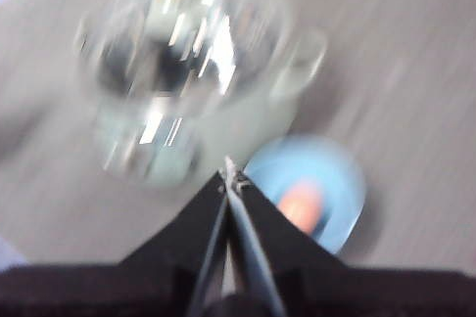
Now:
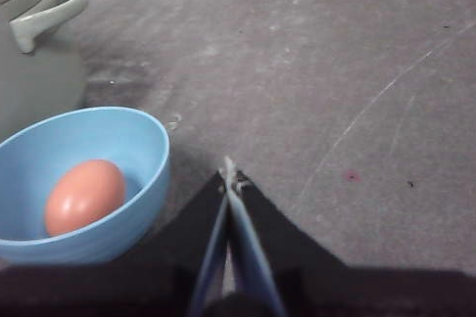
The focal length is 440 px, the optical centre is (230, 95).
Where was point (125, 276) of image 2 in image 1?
on the gripper
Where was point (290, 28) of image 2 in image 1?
[474, 66]
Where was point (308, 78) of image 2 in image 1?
out of view
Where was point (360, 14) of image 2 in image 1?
out of view
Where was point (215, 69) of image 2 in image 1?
[397, 97]
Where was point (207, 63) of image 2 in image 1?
[390, 87]
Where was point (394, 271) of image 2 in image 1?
on the gripper
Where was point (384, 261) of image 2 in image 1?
out of view
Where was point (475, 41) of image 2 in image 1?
out of view
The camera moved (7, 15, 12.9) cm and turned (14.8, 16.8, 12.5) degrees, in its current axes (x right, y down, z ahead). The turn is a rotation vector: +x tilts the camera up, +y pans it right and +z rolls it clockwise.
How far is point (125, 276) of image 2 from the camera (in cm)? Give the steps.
Match in image 1: it moves with the camera, so can't triangulate
Depth ≈ 5.6 cm
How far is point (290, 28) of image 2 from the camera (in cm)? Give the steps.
Match in image 1: (474, 66)
Lens distortion: small
Corrected for the turn = (474, 66) rotated by (-14.8, -16.8, -12.5) degrees = (327, 144)
Shift in y = 144 − 28 = 116 px
Pixels from centre = 144 − 95 = 49 px
Depth = (focal length × move down − pixels from centre × move ahead) / shift = (440 × 15 − 49 × 12.9) / 116 = (6600 − 632.1) / 116 = 5967.9 / 116 = 51.4 cm
